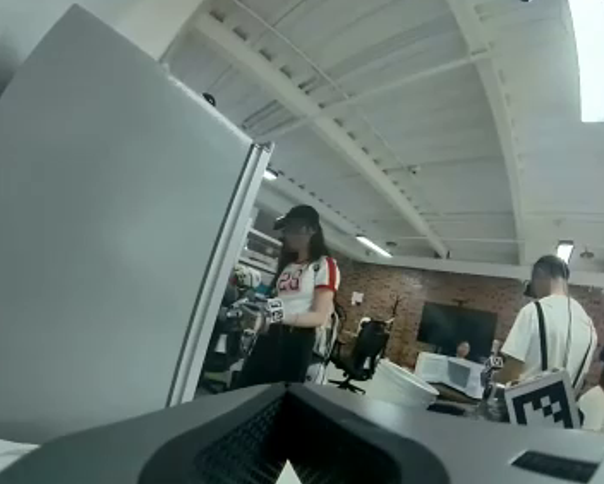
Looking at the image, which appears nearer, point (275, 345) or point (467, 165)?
point (275, 345)

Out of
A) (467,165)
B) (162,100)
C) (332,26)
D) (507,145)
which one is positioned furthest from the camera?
(467,165)

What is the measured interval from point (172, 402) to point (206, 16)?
2.394m

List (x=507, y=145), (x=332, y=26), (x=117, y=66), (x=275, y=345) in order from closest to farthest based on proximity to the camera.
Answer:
(x=117, y=66) < (x=275, y=345) < (x=332, y=26) < (x=507, y=145)

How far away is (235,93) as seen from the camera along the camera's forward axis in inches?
96.28

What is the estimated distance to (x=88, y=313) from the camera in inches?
14.42

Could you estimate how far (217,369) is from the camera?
76.88 inches

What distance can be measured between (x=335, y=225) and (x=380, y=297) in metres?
1.658

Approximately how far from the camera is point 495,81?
51.09 inches

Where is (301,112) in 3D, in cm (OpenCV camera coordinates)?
(-0.2, -120.2, 226.5)

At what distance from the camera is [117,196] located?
1.298 ft

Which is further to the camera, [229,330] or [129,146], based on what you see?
[229,330]

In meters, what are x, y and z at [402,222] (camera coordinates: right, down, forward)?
(1.752, -0.350, 4.379)

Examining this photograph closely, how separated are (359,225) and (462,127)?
2969mm

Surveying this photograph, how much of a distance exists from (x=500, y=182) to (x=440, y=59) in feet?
5.632

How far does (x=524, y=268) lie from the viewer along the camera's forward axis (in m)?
3.887

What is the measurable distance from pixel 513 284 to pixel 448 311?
4.865 ft

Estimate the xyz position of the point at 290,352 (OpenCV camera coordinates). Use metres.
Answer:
(-0.053, 0.547, 1.215)

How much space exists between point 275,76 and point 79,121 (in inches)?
82.15

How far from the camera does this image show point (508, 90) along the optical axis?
147.7 centimetres

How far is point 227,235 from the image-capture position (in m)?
0.581

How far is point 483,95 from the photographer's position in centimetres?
162.6

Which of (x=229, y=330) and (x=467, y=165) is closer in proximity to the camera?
(x=229, y=330)
